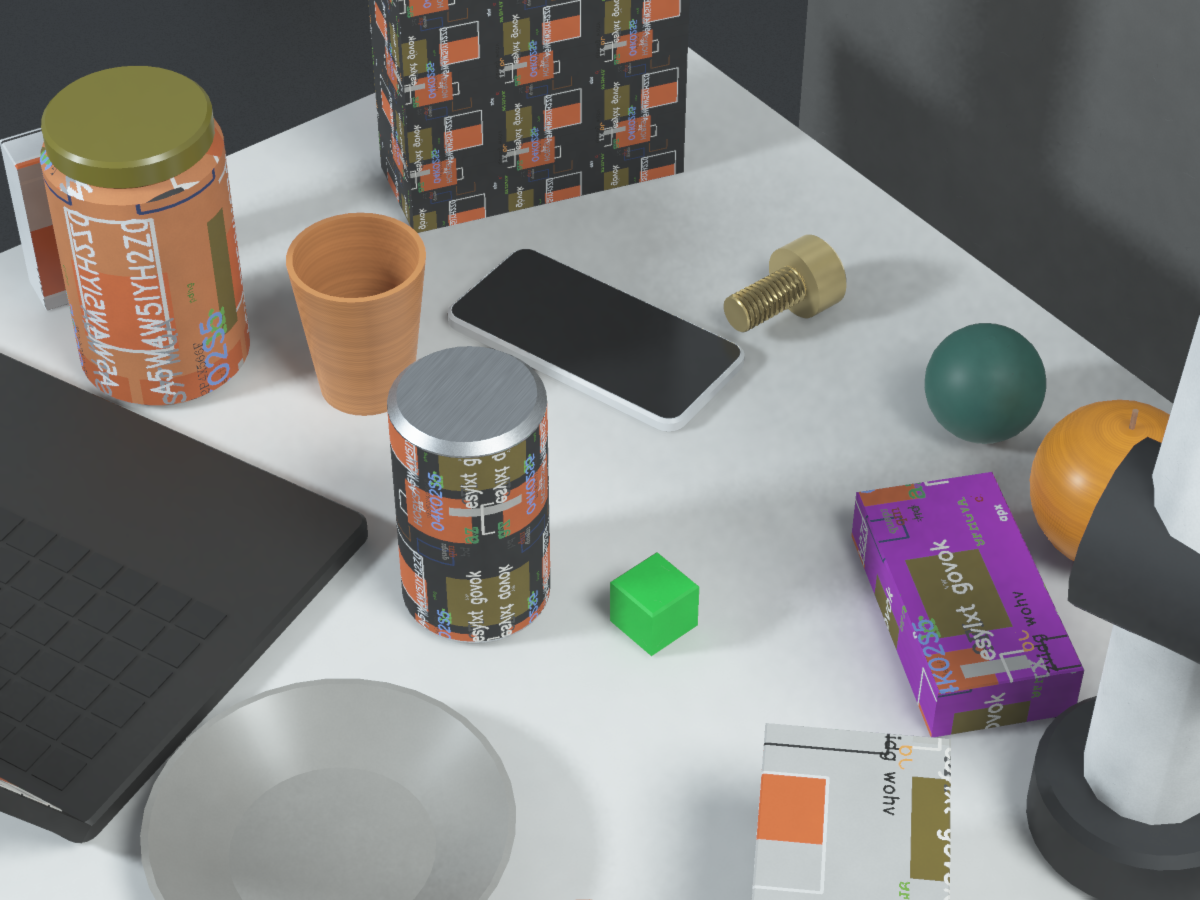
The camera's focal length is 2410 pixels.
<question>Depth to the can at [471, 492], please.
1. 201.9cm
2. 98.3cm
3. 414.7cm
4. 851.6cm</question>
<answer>2. 98.3cm</answer>
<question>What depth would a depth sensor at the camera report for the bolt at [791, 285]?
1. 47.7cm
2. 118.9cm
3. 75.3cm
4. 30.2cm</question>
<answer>2. 118.9cm</answer>
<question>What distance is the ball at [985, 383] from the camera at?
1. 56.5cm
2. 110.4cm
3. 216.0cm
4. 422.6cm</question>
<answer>2. 110.4cm</answer>
